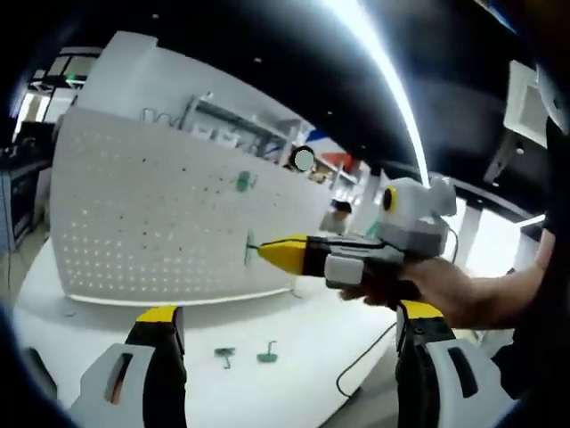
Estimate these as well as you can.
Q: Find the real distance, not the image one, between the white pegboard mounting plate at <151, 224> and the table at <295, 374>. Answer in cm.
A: 39.6 cm
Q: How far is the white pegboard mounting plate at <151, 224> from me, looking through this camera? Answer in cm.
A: 27.7 cm
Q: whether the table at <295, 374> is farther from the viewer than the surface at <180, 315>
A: yes
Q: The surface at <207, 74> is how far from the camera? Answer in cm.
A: 202.3 cm
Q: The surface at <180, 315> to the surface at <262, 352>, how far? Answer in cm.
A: 31.7 cm
